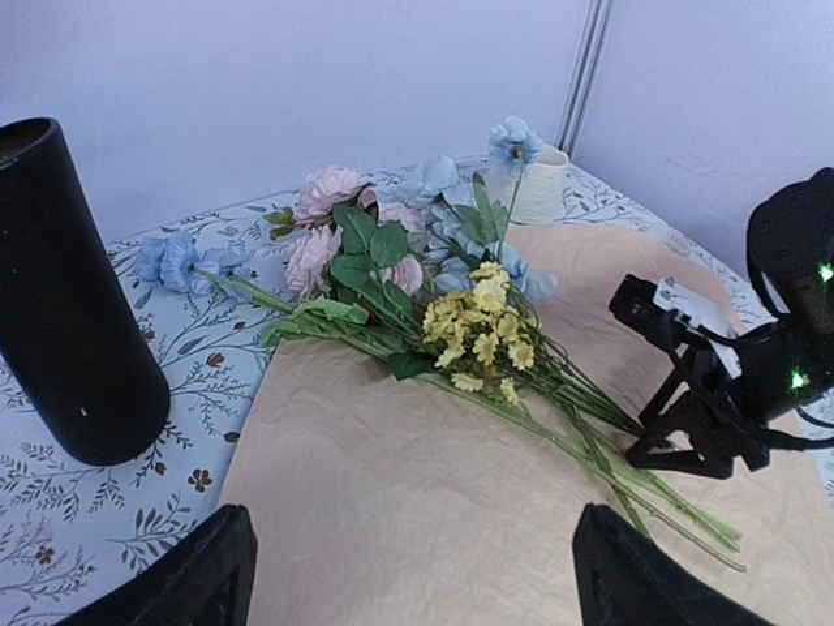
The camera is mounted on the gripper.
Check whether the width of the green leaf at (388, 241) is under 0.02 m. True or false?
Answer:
False
